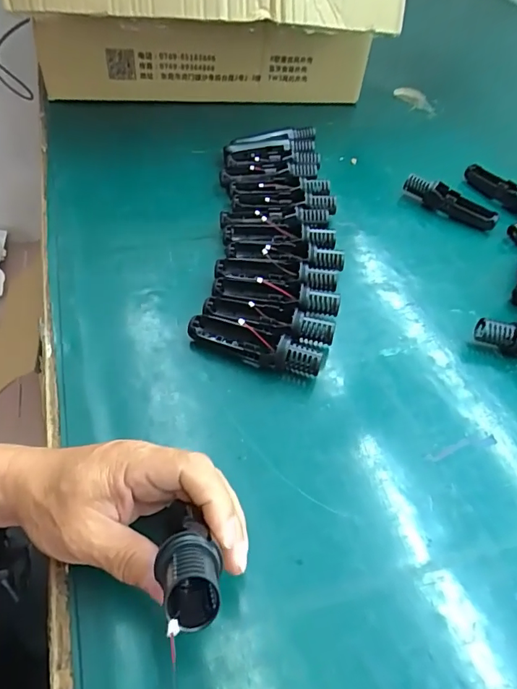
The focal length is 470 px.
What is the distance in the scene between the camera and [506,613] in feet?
0.995

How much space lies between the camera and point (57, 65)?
0.687m

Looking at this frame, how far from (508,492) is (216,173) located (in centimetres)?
47.9

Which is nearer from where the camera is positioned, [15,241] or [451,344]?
[451,344]

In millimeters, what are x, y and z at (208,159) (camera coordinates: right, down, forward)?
(-68, -252, 636)

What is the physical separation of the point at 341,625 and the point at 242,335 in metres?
0.235

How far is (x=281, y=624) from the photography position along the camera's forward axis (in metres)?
0.290

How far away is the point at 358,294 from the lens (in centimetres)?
48.2

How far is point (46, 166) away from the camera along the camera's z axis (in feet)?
1.993

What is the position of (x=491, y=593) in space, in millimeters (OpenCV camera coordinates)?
(155, 165, 310)

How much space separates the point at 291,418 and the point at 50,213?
1.205 feet

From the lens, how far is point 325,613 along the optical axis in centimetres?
29.7

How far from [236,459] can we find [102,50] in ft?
2.087

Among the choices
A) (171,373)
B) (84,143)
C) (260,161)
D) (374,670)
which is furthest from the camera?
(84,143)

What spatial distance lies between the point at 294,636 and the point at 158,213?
453mm

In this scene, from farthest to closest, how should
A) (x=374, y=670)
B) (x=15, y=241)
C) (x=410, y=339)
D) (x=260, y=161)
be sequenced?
(x=15, y=241)
(x=260, y=161)
(x=410, y=339)
(x=374, y=670)

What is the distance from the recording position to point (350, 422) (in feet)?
1.274

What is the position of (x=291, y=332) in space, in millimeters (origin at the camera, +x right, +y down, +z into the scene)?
(29, -11, 413)

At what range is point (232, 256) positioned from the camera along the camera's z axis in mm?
498

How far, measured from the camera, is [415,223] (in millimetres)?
591

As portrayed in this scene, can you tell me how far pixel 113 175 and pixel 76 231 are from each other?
13.0 cm

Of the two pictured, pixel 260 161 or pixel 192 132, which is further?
pixel 192 132

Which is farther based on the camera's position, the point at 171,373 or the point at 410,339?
the point at 410,339
